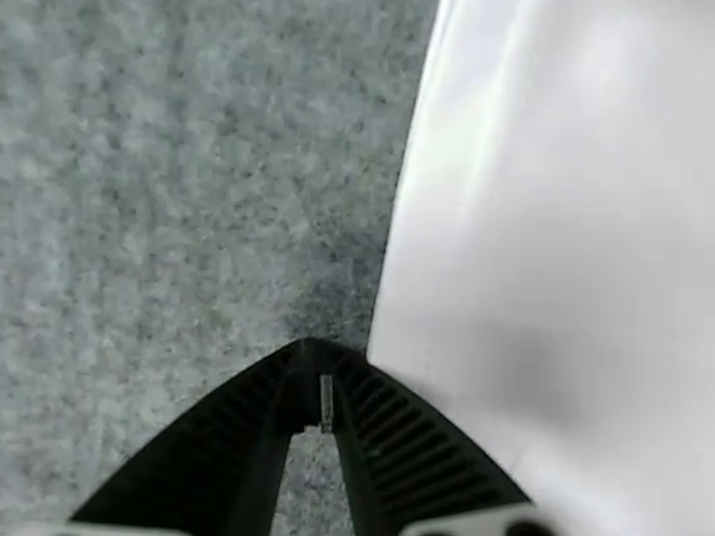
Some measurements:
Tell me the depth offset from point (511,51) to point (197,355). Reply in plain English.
22 mm farther.
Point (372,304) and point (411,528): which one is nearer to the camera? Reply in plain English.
Looks like point (411,528).
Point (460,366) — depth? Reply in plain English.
Looks like 124 mm.
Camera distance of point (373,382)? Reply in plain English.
About 112 mm.
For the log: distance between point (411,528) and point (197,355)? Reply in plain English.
That's roughly 65 mm.
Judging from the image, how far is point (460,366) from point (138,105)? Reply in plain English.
The distance is about 82 mm.
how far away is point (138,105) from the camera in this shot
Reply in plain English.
About 105 mm.
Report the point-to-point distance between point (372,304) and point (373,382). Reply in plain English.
They're about 17 mm apart.
